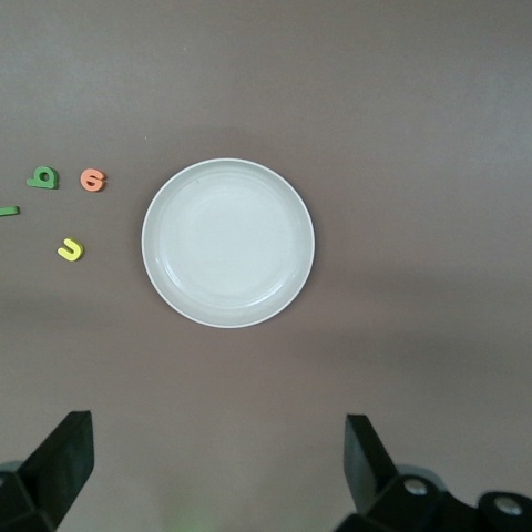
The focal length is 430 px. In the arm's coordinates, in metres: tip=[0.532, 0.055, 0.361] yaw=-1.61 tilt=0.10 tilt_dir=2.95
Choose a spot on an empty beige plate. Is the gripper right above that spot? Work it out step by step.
Empty beige plate: pixel (227, 242)
Where the gripper would land: (243, 252)
Gap right in the image ≈ -0.020 m
Gap up in the image ≈ 0.013 m
Image right, in the arm's axes = (cos(yaw), sin(yaw)) = (cos(-1.61), sin(-1.61)) = (-0.039, -0.999)
Image up, in the arm's axes = (-sin(yaw), cos(yaw)) = (0.999, -0.039)
Move = gap right × image right + gap up × image up = -0.020 × (-0.039, -0.999) + 0.013 × (0.999, -0.039) = (0.014, 0.019) m
Goal = tip + move = (0.532, 0.055) + (0.014, 0.019) = (0.546, 0.074) m
Length of the move = √(0.014² + 0.019²) = 0.024 m
Lined up (within 0.02 m)? 0.024 ≥ 0.02, so no
